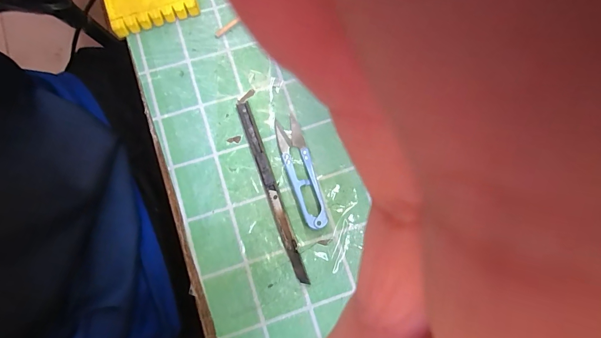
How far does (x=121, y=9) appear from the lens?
1.020 feet

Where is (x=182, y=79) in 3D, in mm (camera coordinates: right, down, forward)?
(-109, -82, 311)

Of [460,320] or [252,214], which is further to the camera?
[460,320]

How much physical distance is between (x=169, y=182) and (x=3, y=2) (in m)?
0.30

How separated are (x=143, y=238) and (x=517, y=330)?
56.0cm

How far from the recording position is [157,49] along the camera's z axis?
0.32 metres

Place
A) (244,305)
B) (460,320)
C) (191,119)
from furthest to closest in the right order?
(460,320) → (191,119) → (244,305)

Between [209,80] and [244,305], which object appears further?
[209,80]

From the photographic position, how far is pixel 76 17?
43.1 cm

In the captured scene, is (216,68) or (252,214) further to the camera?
(216,68)

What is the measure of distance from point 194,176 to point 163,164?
0.03 m

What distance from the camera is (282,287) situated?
0.892 feet

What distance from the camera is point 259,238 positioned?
11.06 inches

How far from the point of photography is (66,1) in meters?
0.40

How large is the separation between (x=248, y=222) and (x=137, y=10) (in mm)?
219

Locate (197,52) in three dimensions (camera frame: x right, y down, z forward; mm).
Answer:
(-97, -109, 318)

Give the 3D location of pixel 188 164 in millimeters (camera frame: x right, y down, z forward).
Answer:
(-97, -4, 293)

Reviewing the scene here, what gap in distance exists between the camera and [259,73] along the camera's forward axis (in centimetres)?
31.6

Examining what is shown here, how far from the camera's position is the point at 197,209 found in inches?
11.40

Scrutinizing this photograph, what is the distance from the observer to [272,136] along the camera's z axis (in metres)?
0.30

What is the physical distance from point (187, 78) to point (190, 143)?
6.3 cm

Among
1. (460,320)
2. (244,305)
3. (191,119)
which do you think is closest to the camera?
(244,305)

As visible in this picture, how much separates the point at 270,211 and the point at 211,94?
12.0 centimetres
